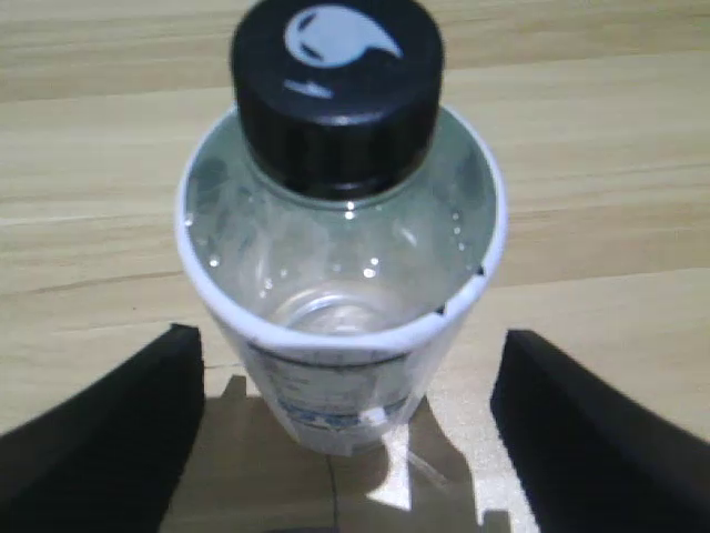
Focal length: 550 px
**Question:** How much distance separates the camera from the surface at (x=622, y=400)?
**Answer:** approximately 90 millimetres

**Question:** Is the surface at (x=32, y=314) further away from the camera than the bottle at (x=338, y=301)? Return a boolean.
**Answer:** true

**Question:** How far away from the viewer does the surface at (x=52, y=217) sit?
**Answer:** approximately 279 millimetres

